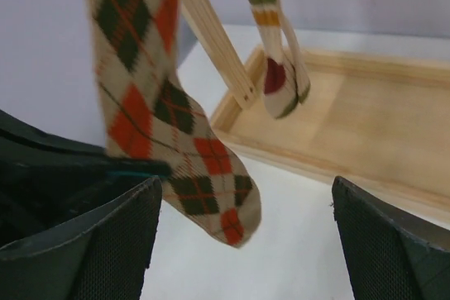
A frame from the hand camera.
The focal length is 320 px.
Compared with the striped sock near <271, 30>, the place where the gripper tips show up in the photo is lower.
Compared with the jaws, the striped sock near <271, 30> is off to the right.
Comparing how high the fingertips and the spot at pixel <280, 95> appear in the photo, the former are lower.
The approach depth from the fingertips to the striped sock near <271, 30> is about 22.1 cm.
